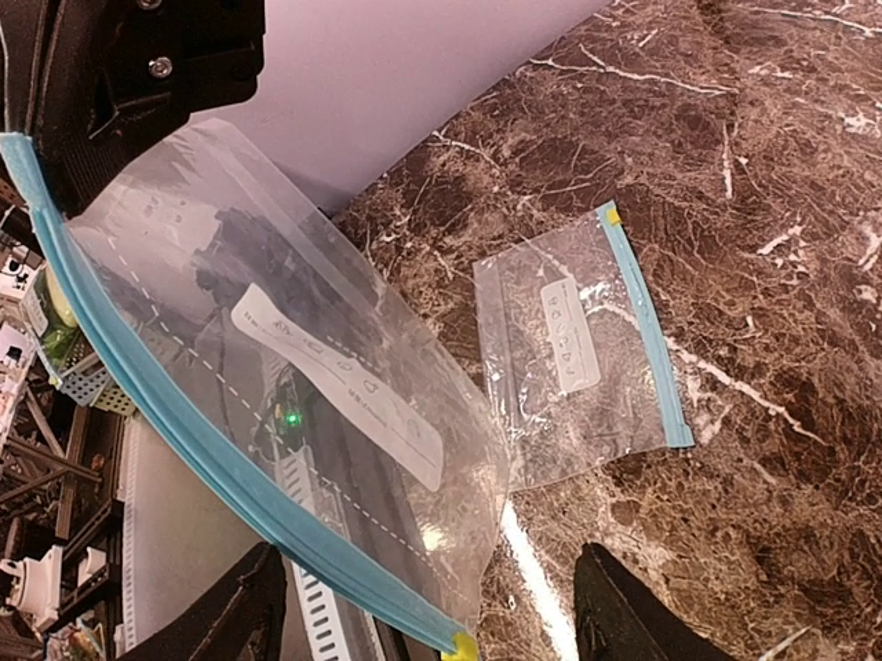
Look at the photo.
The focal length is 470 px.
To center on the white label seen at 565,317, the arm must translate right.
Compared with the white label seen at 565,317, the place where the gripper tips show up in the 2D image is lower.
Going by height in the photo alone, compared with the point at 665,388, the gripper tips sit lower.
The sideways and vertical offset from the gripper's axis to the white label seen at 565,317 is 0.095 meters right and 0.043 meters down.
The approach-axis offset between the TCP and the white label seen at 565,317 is 0.233 meters.
